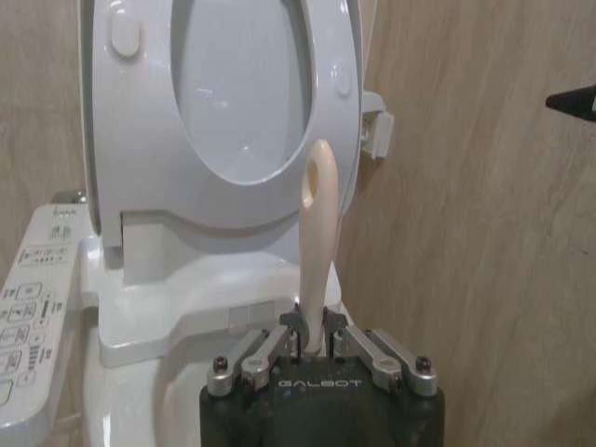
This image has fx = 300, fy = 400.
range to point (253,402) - 4.9 inches
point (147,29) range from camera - 14.2 inches
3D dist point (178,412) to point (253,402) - 15.0 inches
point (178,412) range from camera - 17.2 inches
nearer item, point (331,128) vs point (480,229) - point (331,128)
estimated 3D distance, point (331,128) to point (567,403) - 21.2 inches
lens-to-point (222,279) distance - 19.2 inches
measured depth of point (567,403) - 20.4 inches
